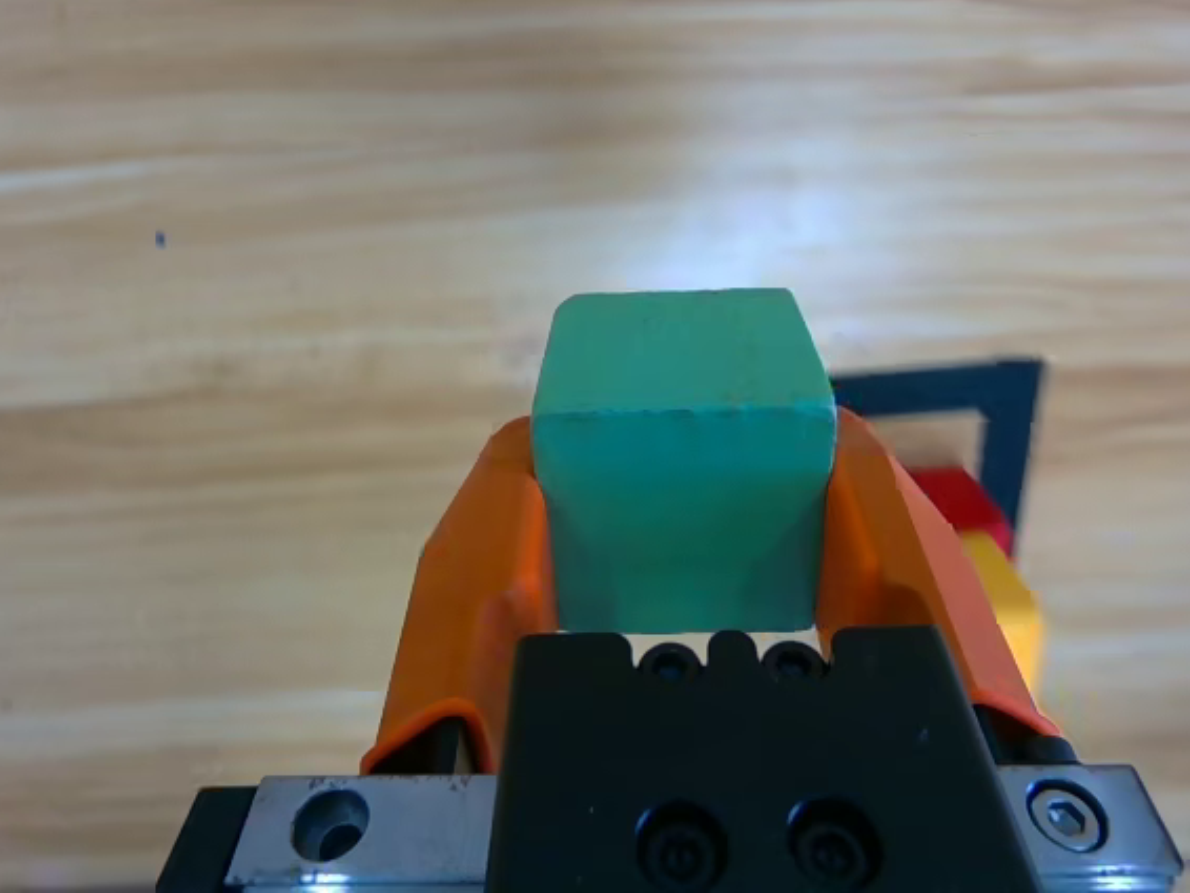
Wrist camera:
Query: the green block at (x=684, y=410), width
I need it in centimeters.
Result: Close to 4.1 centimeters.
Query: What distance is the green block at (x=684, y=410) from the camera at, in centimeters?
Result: 11.0 centimeters from the camera.
